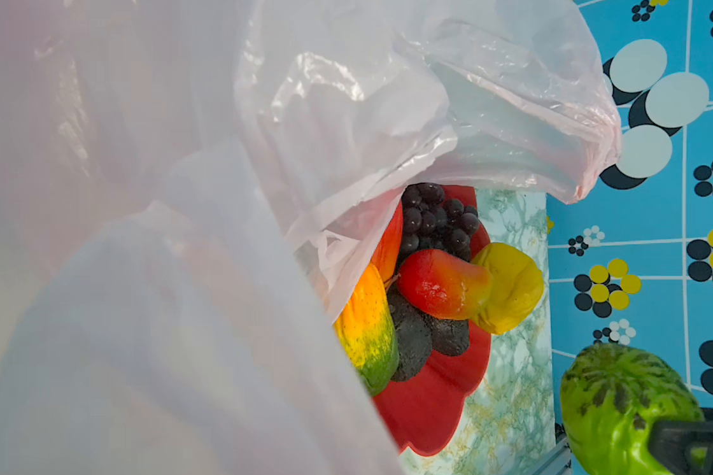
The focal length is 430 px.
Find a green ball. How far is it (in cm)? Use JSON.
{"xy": [621, 388], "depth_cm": 22.1}
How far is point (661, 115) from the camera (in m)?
0.677
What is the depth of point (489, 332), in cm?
40.2
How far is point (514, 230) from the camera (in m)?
0.631
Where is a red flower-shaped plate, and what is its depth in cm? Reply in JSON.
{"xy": [421, 404], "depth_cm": 39.0}
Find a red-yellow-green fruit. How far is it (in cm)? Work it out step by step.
Location: (443, 284)
Edges: (401, 268), (484, 302)
Apparent size = √((484 − 401)² + (302 − 268)²) = 90 px
Physical size ≈ 7.3 cm
Distance from the camera = focal length × physical size / apparent size = 430 × 7.3 / 90 = 34.9 cm
